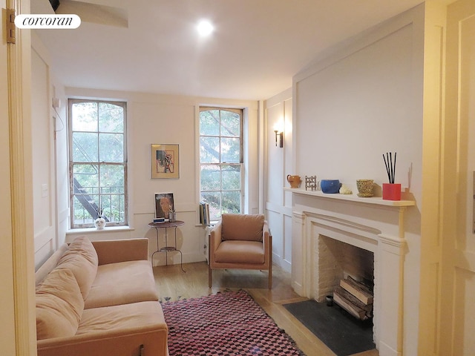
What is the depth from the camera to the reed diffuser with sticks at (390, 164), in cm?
214.5
